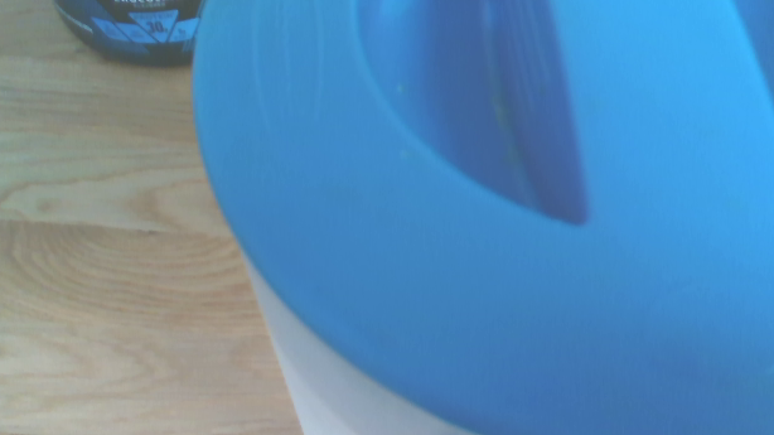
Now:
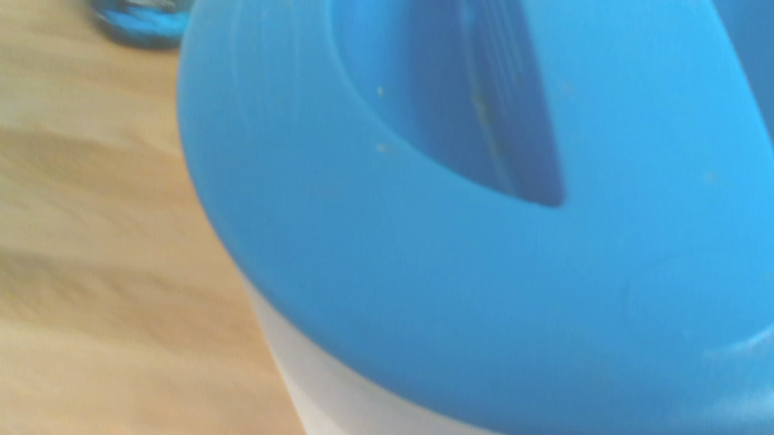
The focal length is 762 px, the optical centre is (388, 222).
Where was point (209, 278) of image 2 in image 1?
out of view
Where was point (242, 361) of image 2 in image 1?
out of view
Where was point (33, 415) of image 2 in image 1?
out of view
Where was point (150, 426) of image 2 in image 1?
out of view
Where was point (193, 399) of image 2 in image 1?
out of view
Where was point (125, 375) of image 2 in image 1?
out of view
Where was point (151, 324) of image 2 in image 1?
out of view
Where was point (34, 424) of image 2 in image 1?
out of view
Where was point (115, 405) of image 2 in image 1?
out of view
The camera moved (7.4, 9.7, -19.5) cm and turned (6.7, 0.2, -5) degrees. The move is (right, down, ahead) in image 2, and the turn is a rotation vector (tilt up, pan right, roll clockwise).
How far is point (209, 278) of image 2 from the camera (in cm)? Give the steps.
Match in image 1: out of view, so can't triangulate
Depth by eye ≈ 49.0 cm
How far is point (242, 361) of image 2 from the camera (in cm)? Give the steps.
Match in image 1: out of view, so can't triangulate
Depth by eye ≈ 45.8 cm
